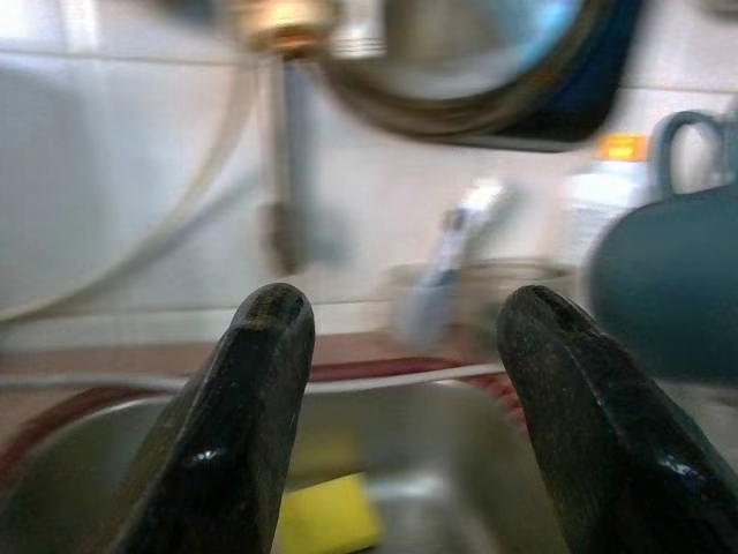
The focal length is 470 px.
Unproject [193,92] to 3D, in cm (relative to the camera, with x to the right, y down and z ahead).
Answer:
(-15.3, -16.2, 40.4)

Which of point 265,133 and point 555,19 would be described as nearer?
point 555,19

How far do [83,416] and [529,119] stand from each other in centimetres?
47.4

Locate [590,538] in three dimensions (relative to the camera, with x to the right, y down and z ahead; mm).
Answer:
(33, 39, 68)

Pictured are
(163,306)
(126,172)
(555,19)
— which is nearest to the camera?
(555,19)

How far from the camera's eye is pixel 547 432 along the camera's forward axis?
0.08 metres

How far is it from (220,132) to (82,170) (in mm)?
125

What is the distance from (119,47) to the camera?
0.39 meters

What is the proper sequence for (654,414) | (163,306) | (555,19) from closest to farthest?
(654,414)
(555,19)
(163,306)

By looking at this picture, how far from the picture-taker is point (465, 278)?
1.481 ft

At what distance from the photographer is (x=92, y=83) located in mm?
388

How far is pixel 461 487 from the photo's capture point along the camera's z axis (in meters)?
0.46

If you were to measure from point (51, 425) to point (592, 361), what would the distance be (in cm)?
42.1

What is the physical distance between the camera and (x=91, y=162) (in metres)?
0.41

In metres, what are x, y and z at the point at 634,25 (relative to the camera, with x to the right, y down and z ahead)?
(0.247, -0.233, 0.423)

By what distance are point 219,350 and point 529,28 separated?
0.39 meters

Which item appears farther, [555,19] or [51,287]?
[51,287]

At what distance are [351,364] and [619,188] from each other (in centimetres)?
30.8

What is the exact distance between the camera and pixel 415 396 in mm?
453

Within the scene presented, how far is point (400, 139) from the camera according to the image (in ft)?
1.50

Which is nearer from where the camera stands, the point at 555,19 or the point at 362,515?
the point at 555,19

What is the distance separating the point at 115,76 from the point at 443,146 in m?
0.30

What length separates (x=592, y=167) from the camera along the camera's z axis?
454 millimetres
